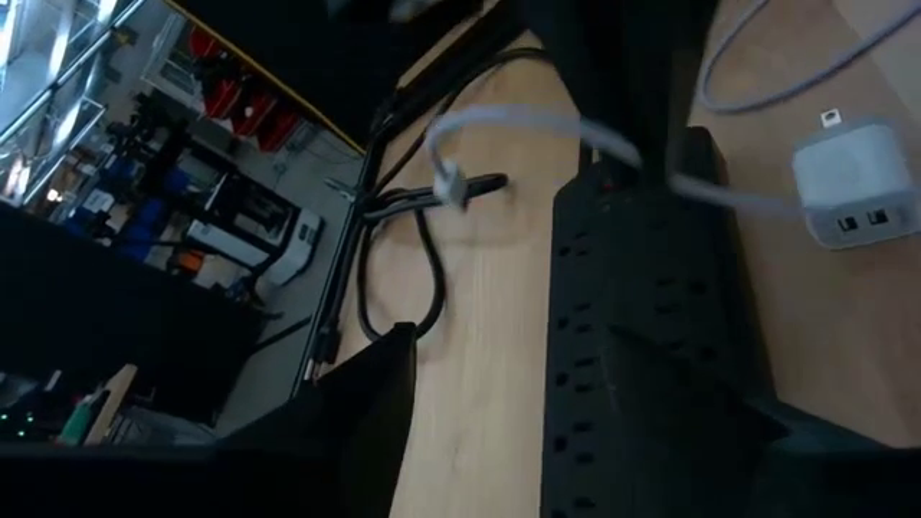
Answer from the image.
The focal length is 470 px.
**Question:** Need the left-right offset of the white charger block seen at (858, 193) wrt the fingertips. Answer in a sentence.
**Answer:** Lining my fingers up with the white charger block seen at (858, 193) takes a sideways move of 13.4 centimetres right.

